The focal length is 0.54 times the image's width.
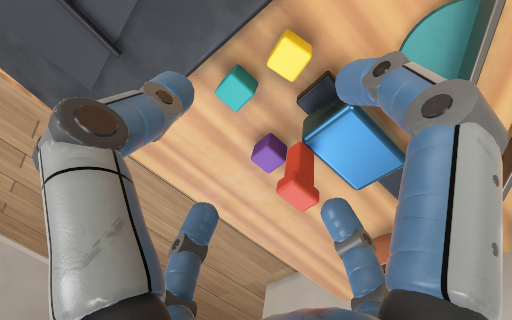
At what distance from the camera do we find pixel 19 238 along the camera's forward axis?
2264 millimetres

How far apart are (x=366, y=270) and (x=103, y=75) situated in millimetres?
367

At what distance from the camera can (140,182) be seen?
1.611 meters

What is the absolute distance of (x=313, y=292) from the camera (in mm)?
1685

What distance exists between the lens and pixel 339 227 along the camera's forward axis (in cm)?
13.3

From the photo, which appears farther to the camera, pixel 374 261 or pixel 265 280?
pixel 265 280

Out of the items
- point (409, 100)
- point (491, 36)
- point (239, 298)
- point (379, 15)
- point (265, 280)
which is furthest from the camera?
point (239, 298)

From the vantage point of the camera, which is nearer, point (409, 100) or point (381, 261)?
point (409, 100)

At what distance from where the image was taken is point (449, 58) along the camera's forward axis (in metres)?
0.285

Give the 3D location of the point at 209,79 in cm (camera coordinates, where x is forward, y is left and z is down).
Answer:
(35.0, 5.7, -9.9)

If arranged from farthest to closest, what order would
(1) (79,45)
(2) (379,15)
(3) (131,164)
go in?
(3) (131,164)
(1) (79,45)
(2) (379,15)

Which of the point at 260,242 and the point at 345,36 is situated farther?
the point at 260,242

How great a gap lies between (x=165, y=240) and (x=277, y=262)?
0.768 metres

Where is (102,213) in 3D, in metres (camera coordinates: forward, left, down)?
(0.049, 0.027, 0.009)

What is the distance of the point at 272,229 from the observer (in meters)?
0.507

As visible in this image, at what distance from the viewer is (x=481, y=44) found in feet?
0.778

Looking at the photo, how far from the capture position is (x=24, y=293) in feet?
7.441

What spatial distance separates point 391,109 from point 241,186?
0.387 m

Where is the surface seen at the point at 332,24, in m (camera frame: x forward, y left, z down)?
(0.291, -0.078, -0.138)

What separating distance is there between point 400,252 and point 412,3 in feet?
0.985

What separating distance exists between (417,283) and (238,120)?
347mm

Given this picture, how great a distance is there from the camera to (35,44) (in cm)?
34.1

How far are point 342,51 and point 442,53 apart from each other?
0.314 ft
